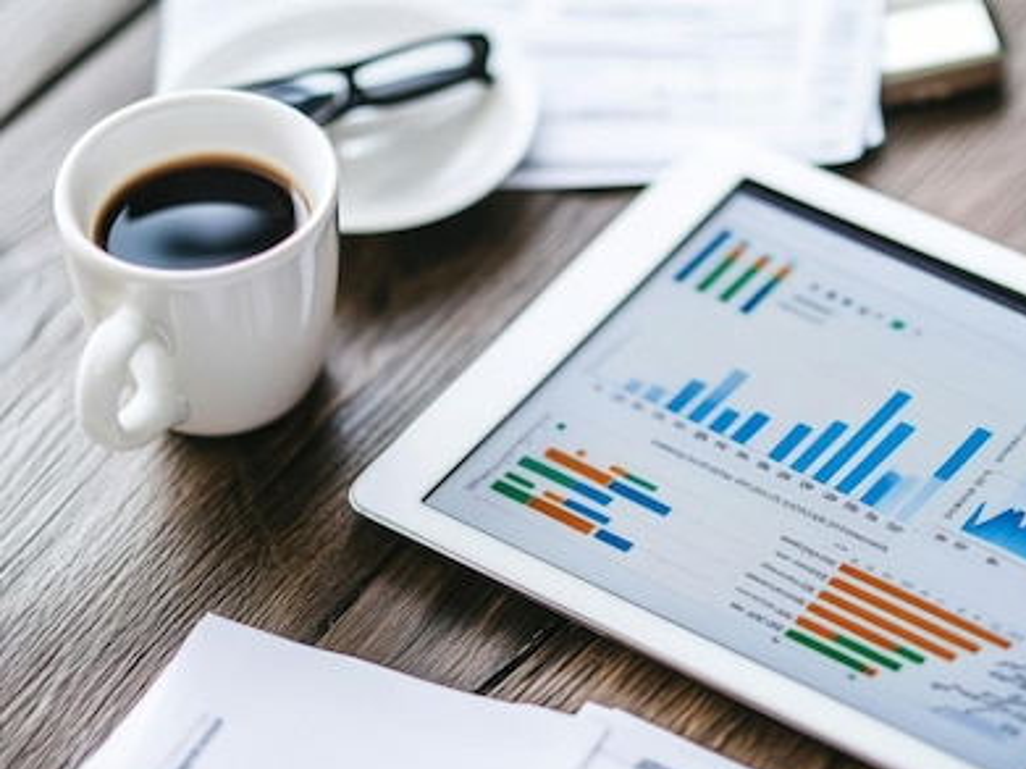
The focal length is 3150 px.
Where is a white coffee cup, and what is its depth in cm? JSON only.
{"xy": [211, 308], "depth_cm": 93.4}
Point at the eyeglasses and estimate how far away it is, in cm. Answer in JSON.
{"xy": [381, 77], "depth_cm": 107.3}
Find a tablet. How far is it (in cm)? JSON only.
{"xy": [880, 478], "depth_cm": 96.0}
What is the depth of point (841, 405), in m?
0.979
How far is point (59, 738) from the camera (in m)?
0.931
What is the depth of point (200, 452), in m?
0.996
